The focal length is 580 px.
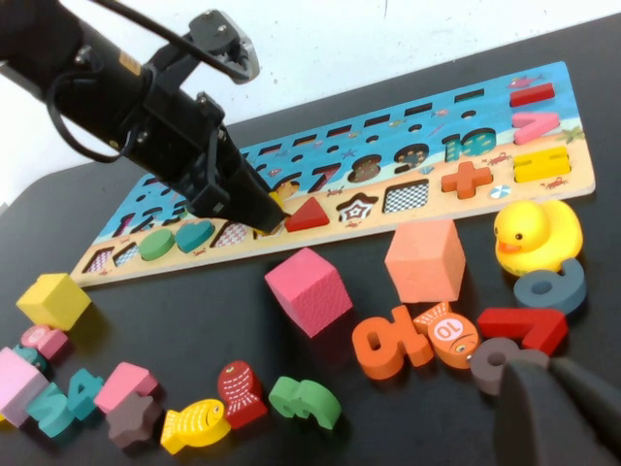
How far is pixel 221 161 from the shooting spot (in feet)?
1.18

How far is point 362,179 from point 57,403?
24.0 cm

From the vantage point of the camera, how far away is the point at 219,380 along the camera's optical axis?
31.0cm

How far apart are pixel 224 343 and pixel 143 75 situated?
0.523ft

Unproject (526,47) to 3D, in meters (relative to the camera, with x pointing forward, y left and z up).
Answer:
(0.463, -0.175, 0.151)

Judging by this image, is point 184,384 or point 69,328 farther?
point 69,328

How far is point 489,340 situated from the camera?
0.26 metres

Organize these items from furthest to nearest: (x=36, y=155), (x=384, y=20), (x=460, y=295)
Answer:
(x=36, y=155), (x=384, y=20), (x=460, y=295)

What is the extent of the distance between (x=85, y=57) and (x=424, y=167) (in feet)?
0.70

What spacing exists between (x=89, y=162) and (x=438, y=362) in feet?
1.70

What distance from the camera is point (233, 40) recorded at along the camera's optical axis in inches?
12.62

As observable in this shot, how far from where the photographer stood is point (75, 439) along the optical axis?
1.106 ft

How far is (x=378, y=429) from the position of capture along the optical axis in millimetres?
263

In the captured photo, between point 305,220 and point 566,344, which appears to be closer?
point 566,344

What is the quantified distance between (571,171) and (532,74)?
122 millimetres

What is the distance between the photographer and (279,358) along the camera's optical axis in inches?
12.60

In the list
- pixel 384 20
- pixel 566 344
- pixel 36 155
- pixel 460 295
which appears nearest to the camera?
pixel 566 344

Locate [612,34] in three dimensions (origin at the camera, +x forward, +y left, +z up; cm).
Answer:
(42.8, -22.5, 15.0)

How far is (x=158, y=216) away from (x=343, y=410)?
272 millimetres

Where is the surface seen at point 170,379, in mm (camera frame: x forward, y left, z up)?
(343, 77, -81)

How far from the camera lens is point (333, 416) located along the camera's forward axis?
10.62 inches

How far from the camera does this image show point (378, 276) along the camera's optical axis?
338 millimetres

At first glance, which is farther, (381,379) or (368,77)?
(368,77)
